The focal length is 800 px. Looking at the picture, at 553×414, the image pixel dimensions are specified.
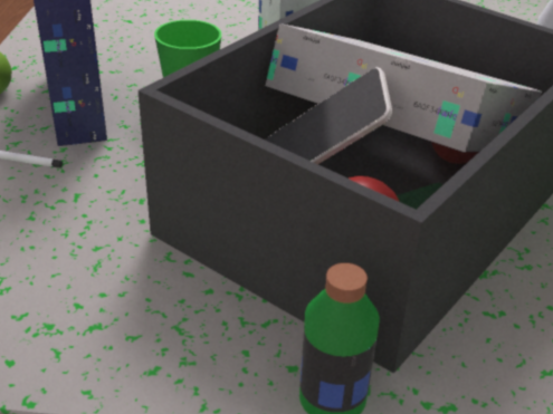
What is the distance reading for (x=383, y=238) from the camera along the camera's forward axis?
628 mm

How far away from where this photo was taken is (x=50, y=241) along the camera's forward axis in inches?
32.60

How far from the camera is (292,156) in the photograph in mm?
661

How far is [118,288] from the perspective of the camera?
775 millimetres

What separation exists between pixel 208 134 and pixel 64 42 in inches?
11.08

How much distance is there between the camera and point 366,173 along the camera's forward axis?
0.939m

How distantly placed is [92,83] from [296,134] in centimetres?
27.2

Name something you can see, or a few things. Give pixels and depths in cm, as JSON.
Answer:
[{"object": "bottle", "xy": [339, 347], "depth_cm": 59.8}, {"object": "box", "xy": [65, 27], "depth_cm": 88.4}, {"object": "phone", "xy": [337, 119], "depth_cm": 77.2}]

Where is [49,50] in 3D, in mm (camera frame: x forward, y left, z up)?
(895, 249, 172)

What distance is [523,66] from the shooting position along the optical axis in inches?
35.89

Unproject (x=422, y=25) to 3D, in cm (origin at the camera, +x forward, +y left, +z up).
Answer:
(97.1, -17.8, 22.1)

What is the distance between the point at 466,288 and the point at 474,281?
0.062ft

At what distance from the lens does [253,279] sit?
0.765 m

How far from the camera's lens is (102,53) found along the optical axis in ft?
3.822
